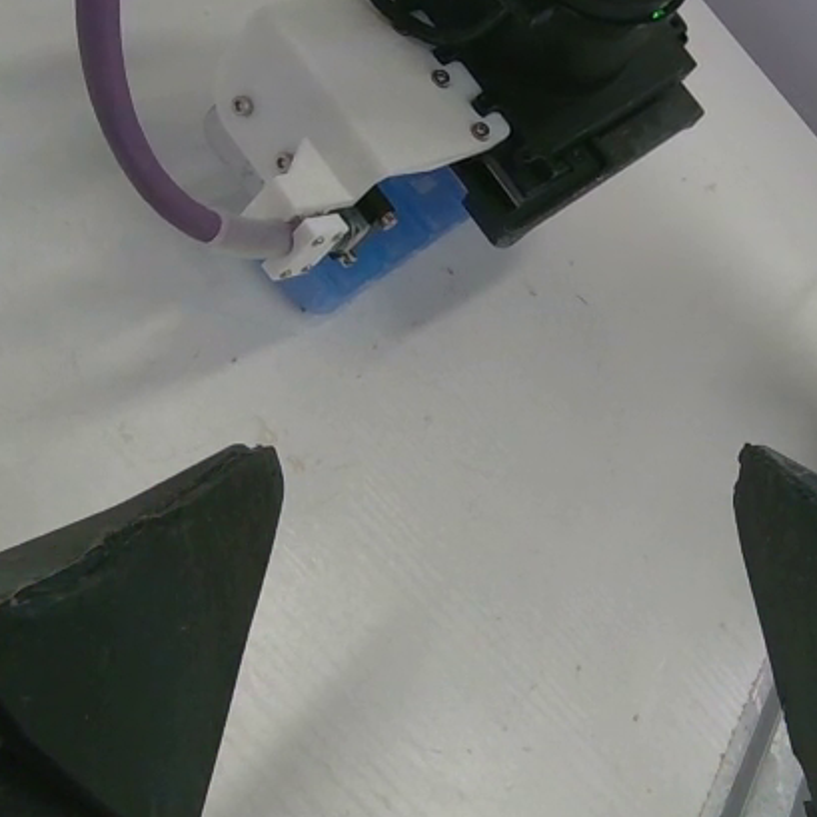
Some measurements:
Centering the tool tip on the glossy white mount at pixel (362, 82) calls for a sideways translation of 4.0 centimeters to the left.
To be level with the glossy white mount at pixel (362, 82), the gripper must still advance 11.4 centimeters.
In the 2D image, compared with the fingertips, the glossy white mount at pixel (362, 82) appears higher.
